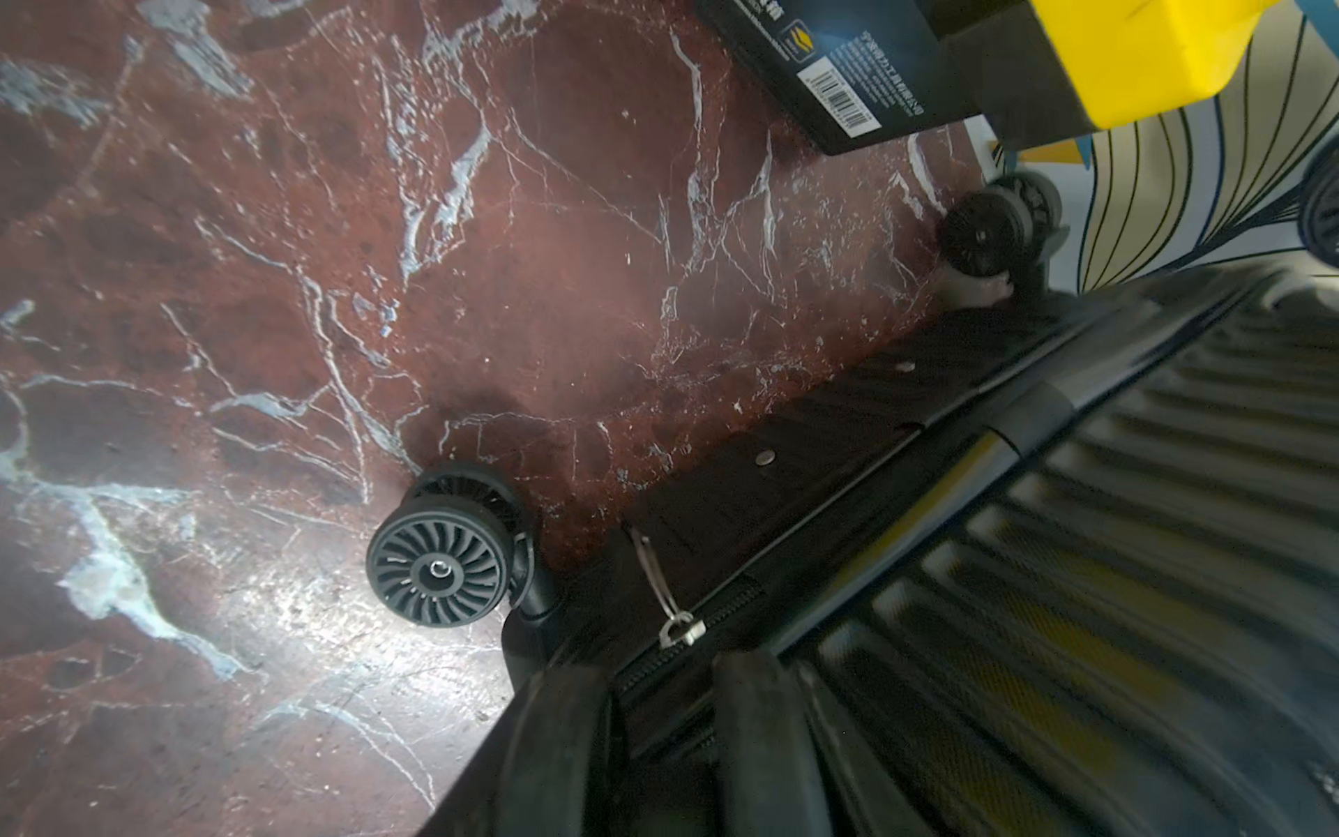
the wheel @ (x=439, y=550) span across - 51 mm
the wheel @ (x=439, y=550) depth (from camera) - 172 mm
